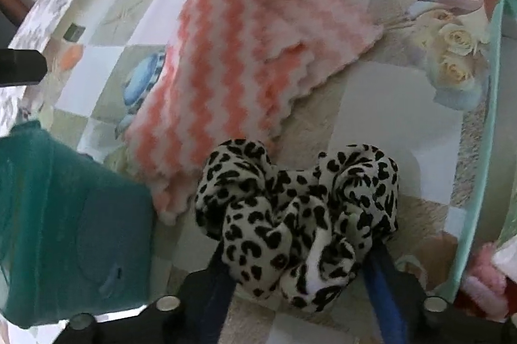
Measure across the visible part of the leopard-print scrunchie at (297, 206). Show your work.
Actual size ≈ 7.6 cm
Opposite edges: (196, 223), (394, 231)
Size in the image = sqrt((394 - 196)^2 + (231 - 223)^2) = 198 px
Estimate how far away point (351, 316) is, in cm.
12.0
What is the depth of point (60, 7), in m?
0.300
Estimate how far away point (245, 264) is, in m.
0.096
